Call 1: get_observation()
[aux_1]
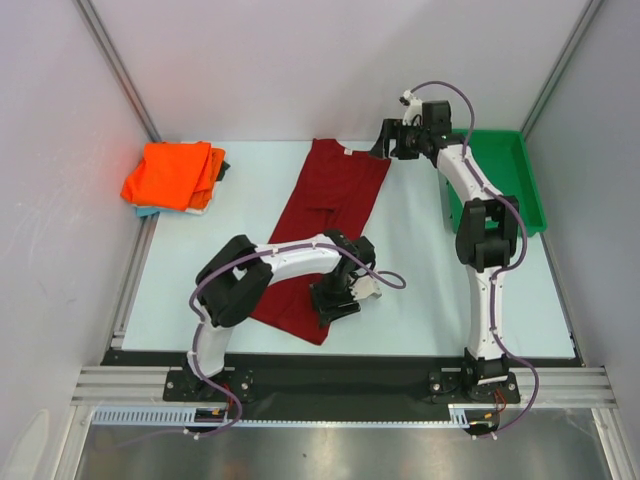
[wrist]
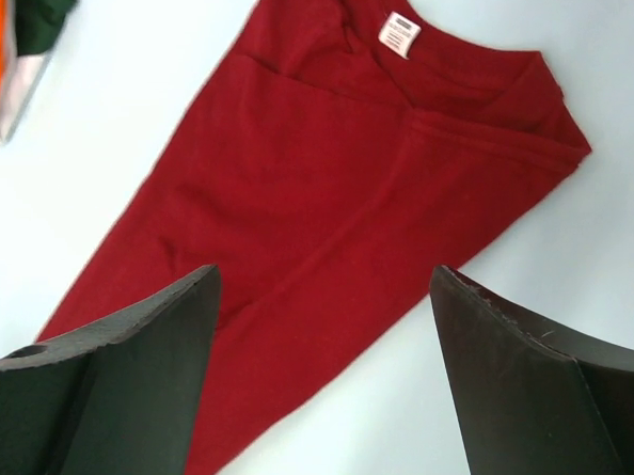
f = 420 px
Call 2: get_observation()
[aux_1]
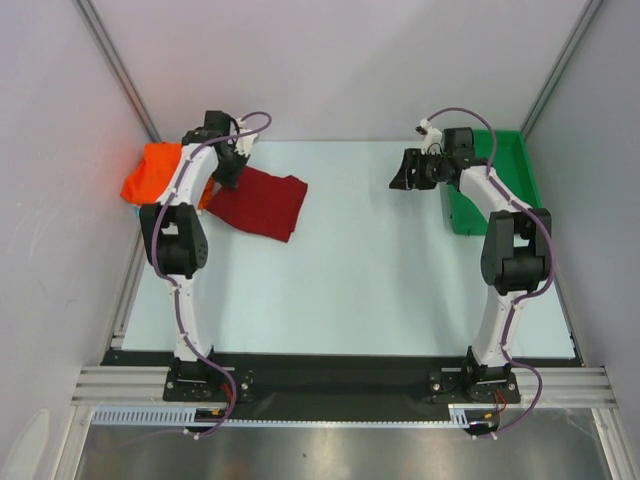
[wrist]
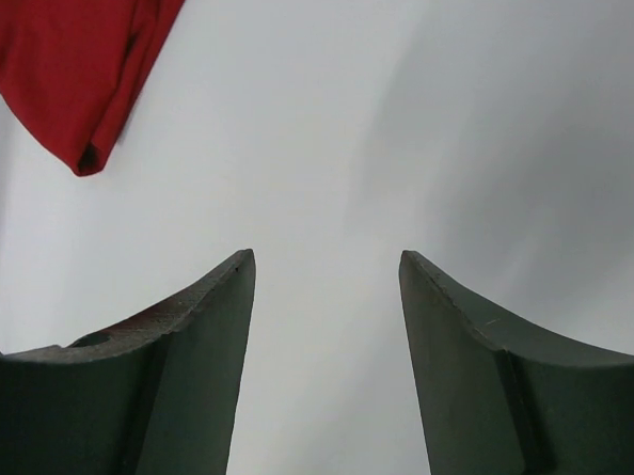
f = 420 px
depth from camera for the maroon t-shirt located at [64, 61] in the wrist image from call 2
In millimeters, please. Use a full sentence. The z-distance from the camera to the maroon t-shirt located at [64, 61] in the wrist image from call 2 is 378 mm.
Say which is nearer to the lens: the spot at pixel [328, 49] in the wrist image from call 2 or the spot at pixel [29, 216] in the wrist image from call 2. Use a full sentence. Comparing the spot at pixel [328, 49] in the wrist image from call 2 and the spot at pixel [29, 216] in the wrist image from call 2, the smaller distance from the camera belongs to the spot at pixel [328, 49] in the wrist image from call 2.
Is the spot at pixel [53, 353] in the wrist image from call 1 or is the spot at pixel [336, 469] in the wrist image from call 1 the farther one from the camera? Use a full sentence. Seen from the camera, of the spot at pixel [53, 353] in the wrist image from call 1 and the spot at pixel [336, 469] in the wrist image from call 1 the further one is the spot at pixel [336, 469] in the wrist image from call 1.
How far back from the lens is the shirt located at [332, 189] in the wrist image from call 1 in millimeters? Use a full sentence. From the lens, the shirt located at [332, 189] in the wrist image from call 1 is about 306 mm away.
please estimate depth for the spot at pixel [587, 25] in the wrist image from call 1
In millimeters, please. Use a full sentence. Looking through the camera, the spot at pixel [587, 25] in the wrist image from call 1 is about 246 mm away.
